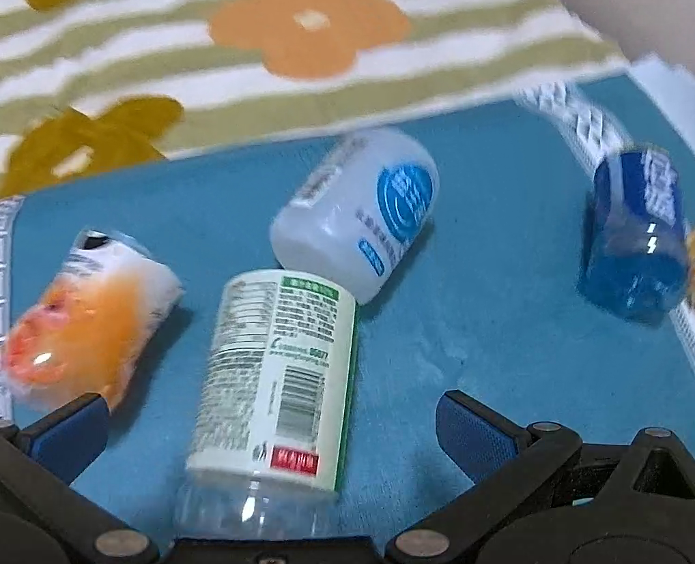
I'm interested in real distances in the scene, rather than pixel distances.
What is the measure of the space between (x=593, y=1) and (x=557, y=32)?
29.7cm

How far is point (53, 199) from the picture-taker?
0.274m

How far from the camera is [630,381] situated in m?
0.252

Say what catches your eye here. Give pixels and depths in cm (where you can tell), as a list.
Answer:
- white-and-blue cup (358, 211): 21.5 cm
- orange cup (92, 313): 18.5 cm
- teal cloth (488, 286): 27.0 cm
- green-label clear cup (276, 374)

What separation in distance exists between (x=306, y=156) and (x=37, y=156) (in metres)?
0.398

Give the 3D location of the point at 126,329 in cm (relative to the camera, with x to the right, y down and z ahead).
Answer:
(-9.0, 2.0, 19.5)

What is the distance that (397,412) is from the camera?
0.763 ft

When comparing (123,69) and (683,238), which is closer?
(683,238)

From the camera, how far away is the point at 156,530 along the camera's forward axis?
0.193 meters

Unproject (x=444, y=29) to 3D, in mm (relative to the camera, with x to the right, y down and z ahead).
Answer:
(149, -361, 665)

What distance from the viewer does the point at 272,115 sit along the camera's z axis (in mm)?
562

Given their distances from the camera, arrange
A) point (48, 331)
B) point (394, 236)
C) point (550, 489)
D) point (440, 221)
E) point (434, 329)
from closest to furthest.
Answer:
point (550, 489), point (48, 331), point (394, 236), point (434, 329), point (440, 221)

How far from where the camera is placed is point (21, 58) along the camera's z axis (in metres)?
0.595

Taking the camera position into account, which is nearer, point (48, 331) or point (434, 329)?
point (48, 331)

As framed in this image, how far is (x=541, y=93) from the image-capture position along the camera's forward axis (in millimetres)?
376

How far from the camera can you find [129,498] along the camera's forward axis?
19.8cm

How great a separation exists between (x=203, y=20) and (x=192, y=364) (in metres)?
0.593

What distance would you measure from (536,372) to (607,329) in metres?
0.057
